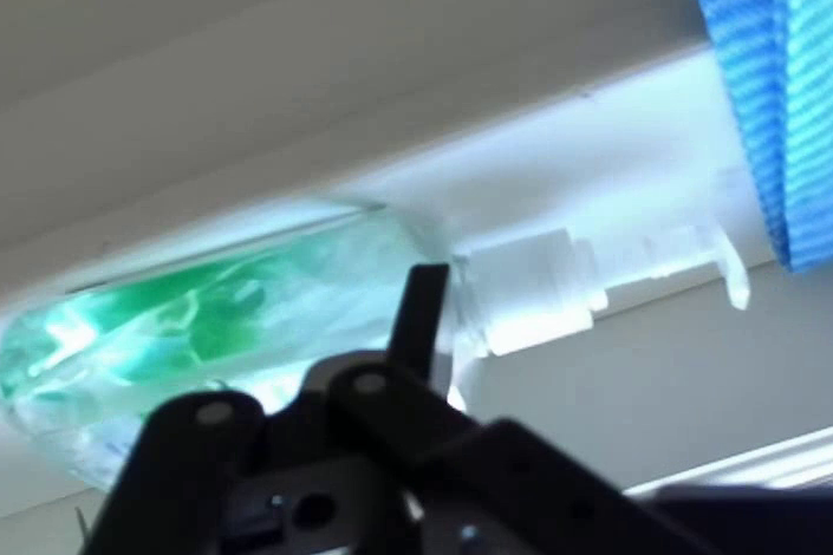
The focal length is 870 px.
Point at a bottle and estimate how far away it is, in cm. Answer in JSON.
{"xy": [222, 312], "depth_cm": 21.1}
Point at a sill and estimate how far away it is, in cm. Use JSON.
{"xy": [631, 128], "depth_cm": 21.0}
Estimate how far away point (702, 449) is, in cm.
24.8
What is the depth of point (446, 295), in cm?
14.4
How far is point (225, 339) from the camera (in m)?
0.21
